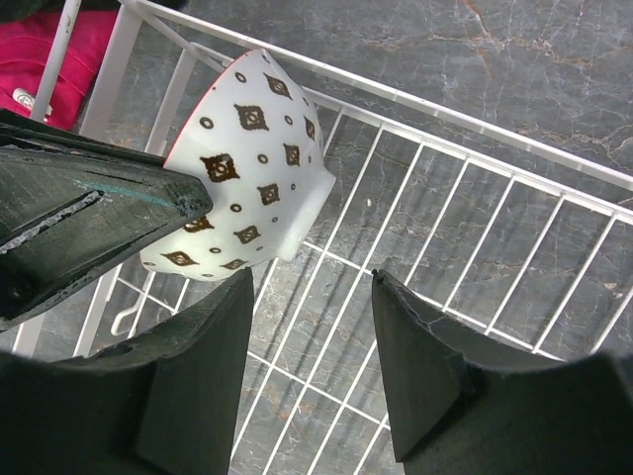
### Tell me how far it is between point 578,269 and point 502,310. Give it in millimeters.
They're about 53 mm apart.

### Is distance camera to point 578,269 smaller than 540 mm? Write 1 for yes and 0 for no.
1

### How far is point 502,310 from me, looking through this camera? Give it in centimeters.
It's 25.9 cm away.

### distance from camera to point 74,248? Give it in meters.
Close to 0.133 m.

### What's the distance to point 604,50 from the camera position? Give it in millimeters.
About 234 mm from the camera.

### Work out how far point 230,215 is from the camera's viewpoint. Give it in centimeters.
It's 14.5 cm away.

